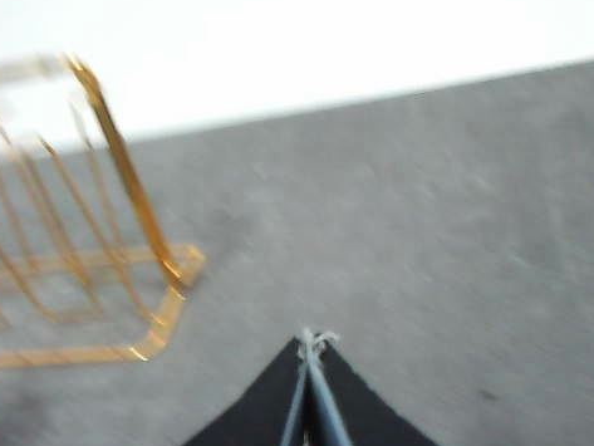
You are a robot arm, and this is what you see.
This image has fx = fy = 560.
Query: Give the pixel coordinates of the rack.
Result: (40, 243)
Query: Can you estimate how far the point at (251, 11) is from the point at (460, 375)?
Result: Best guess: 54.9 centimetres.
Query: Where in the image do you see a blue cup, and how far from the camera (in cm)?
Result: I don't see any blue cup in this image.
